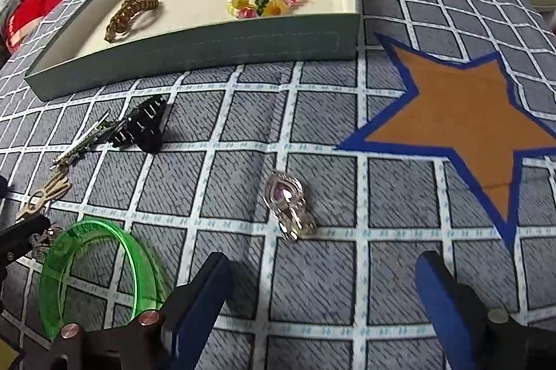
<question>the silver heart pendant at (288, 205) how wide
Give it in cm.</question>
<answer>approximately 1.7 cm</answer>
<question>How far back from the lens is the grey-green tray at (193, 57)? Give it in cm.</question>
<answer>approximately 16.9 cm</answer>
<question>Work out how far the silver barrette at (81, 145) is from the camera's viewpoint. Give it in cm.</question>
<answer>approximately 14.9 cm</answer>
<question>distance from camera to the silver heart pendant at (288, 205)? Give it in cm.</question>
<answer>approximately 13.1 cm</answer>
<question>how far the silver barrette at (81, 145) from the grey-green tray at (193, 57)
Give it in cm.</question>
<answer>approximately 9.6 cm</answer>
